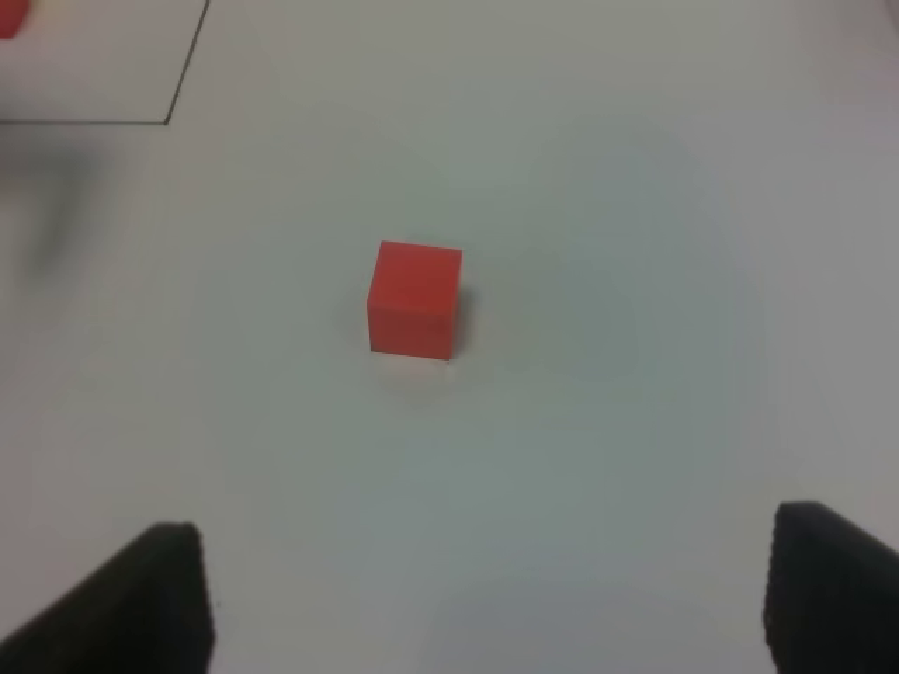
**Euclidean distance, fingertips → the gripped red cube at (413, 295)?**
27.0 cm

